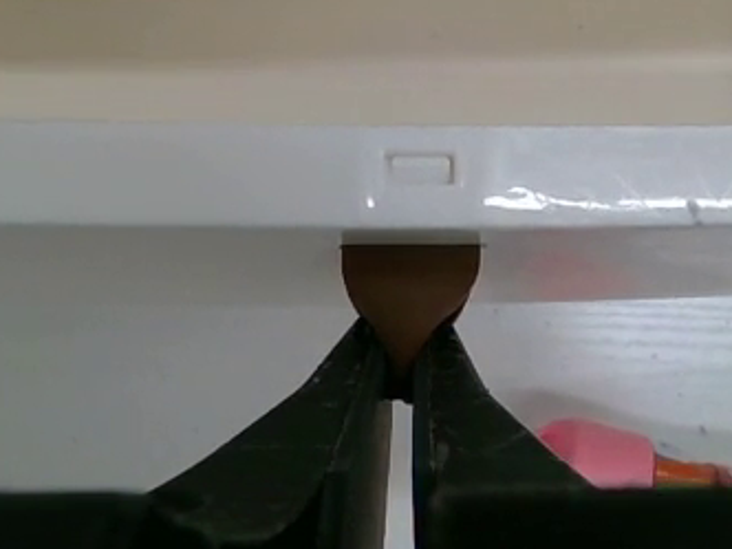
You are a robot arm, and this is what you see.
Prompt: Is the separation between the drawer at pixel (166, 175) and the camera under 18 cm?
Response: yes

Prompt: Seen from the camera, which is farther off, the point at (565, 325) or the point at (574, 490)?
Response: the point at (565, 325)

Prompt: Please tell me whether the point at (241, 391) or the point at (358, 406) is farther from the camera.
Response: The point at (241, 391), it's more distant.

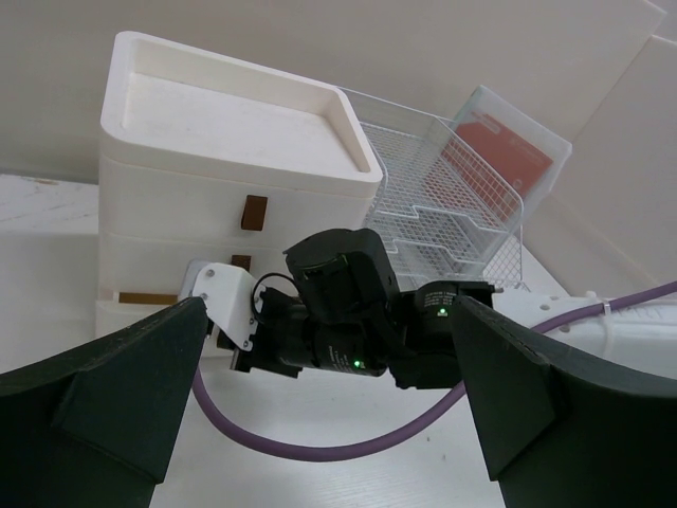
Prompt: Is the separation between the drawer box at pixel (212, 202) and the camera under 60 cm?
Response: yes

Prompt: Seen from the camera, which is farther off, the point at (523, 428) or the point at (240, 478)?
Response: the point at (240, 478)

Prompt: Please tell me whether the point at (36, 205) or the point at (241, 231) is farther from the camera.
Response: The point at (36, 205), it's more distant.

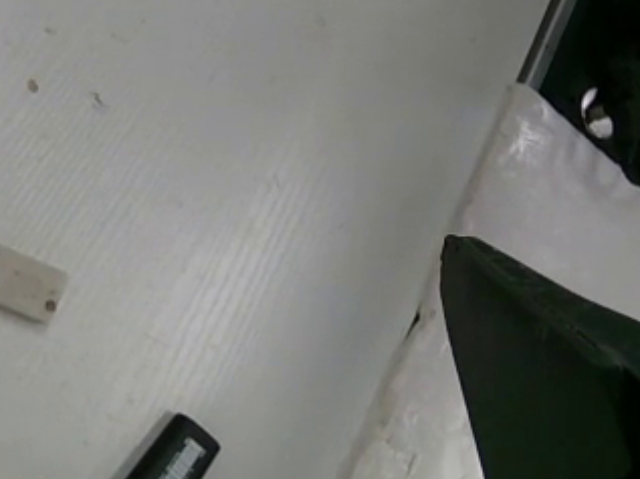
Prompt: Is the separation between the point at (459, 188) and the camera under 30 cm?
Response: no

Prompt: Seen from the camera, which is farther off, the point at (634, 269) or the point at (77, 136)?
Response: the point at (634, 269)

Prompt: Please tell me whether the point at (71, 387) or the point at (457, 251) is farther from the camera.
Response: The point at (71, 387), it's more distant.

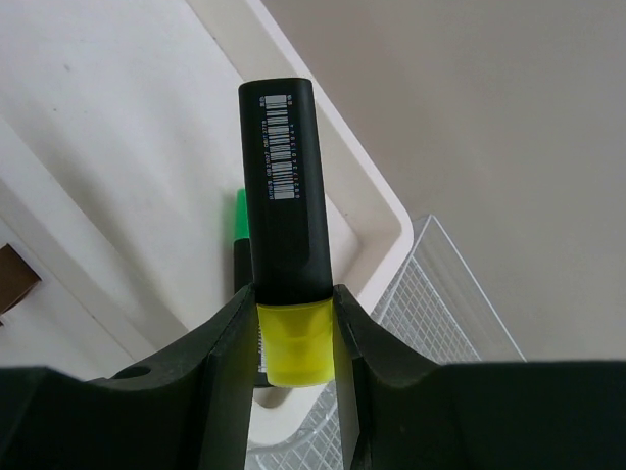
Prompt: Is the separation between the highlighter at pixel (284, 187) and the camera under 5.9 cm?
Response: no

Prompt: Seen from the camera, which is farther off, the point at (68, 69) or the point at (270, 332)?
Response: the point at (68, 69)

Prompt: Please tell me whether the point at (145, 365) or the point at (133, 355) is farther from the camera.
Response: The point at (133, 355), it's more distant.

